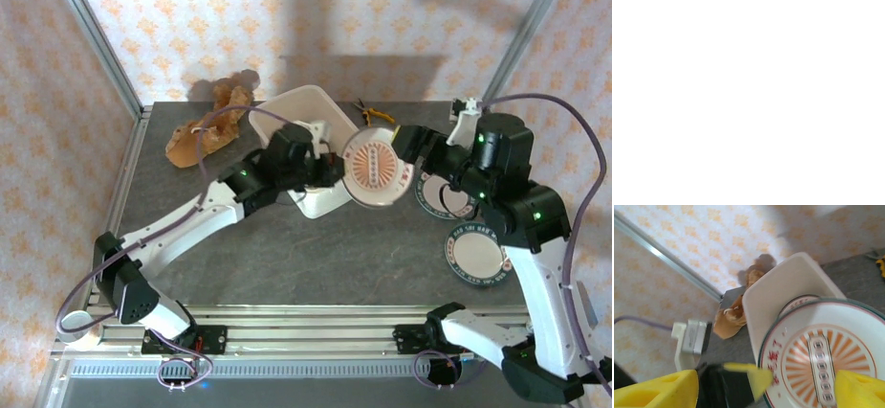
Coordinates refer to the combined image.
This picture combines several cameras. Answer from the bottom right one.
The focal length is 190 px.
Quick sanity check: is the plate at (837, 358) closer than 8 cm to the end effector tips? Answer yes or no.
No.
